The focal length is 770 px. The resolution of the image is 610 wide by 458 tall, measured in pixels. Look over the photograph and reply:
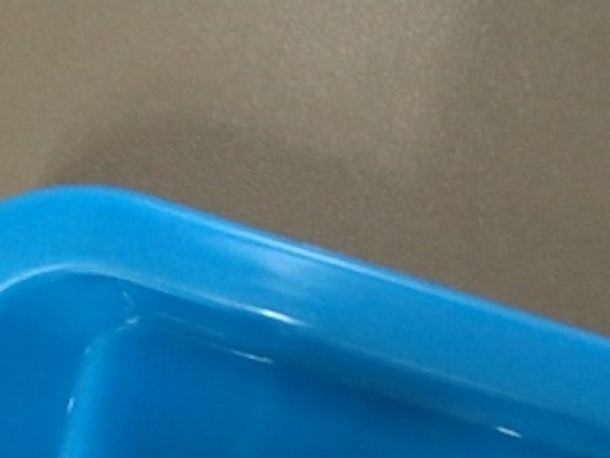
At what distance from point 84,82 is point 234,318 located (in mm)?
63

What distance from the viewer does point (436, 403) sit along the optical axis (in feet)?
0.481

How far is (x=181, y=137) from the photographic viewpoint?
0.157m

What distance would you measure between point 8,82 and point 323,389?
87mm

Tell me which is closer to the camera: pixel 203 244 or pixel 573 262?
pixel 203 244

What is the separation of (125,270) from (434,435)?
6.8 cm

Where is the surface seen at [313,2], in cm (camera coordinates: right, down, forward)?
(0.2, -4.3, 15.4)

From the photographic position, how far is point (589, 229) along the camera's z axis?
0.480 ft

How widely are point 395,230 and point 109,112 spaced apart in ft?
0.200

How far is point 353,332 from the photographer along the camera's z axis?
0.121 m

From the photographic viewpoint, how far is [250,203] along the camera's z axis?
15.5cm

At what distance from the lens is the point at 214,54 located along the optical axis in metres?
0.156

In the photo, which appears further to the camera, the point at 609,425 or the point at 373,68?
the point at 373,68

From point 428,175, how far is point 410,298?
38 mm

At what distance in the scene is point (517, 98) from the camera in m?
0.148

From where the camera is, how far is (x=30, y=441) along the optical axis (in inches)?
5.65

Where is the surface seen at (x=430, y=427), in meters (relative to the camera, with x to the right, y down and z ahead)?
(0.025, 0.039, 0.147)

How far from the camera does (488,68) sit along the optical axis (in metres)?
0.149

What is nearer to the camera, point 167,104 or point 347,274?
point 347,274

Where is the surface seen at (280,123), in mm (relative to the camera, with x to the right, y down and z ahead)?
(-4, -20, 154)
